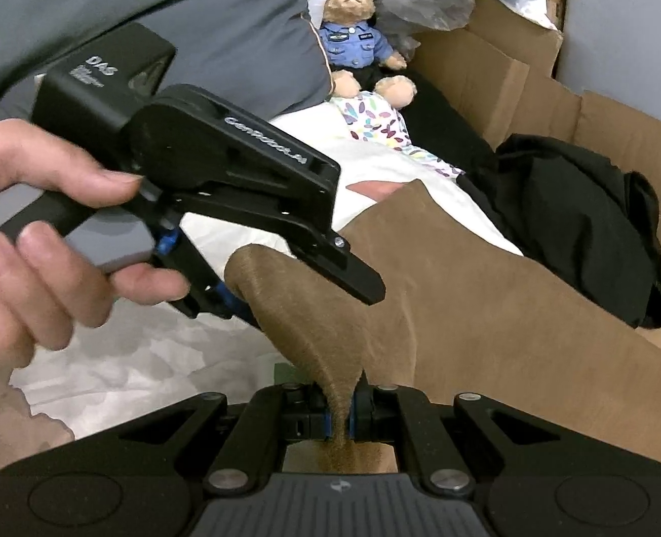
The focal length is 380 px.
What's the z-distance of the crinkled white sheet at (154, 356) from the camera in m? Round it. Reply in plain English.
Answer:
The z-distance from the camera to the crinkled white sheet at (154, 356) is 0.26 metres.
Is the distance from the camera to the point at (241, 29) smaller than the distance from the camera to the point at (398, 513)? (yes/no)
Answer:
no
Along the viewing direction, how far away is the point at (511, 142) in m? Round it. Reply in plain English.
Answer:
In this image, the depth of the point at (511, 142) is roughly 0.44 metres.
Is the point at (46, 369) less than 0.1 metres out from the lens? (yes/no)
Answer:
no
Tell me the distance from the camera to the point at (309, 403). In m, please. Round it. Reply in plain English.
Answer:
In camera coordinates, the point at (309, 403) has a depth of 0.10 metres.
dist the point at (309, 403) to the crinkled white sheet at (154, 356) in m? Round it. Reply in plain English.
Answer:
Measured in 3D, the distance from the point at (309, 403) to the crinkled white sheet at (154, 356) is 0.21 metres.
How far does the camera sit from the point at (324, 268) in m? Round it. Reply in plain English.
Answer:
The z-distance from the camera to the point at (324, 268) is 0.16 metres.
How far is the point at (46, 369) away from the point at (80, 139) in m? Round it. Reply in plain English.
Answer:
The vector from the point at (46, 369) to the point at (80, 139) has a length of 0.24 metres.
